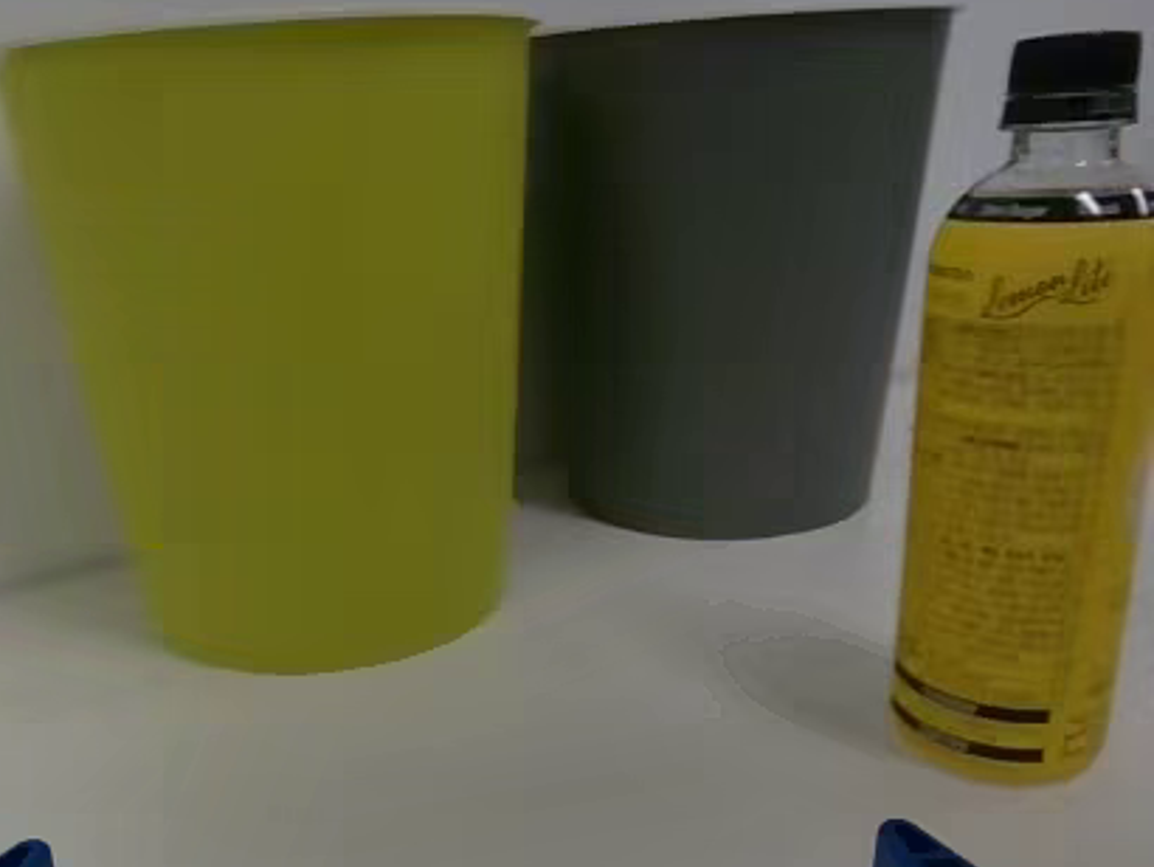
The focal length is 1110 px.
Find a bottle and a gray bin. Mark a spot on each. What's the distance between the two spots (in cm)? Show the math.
Bottle: at (1034, 364), depth ≈ 28.6 cm
Gray bin: at (733, 251), depth ≈ 47.6 cm
Offset in the image plane ≈ 8.7 cm
Depth offset = 47.6 - 28.6 = 19.0 cm
Distance = sqrt(offset in the image plane^2 + depth offset^2) = sqrt(8.7^2 + 19.0^2) = 20.9 cm
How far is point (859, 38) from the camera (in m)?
0.438
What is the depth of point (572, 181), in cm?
49.7
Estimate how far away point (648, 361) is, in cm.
51.0
